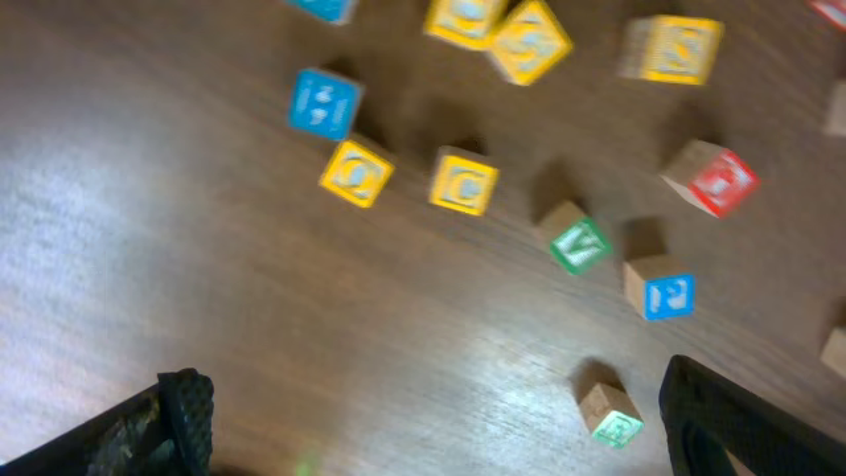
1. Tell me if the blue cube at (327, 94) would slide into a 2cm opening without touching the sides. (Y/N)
N
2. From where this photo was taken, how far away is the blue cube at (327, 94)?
8.8in
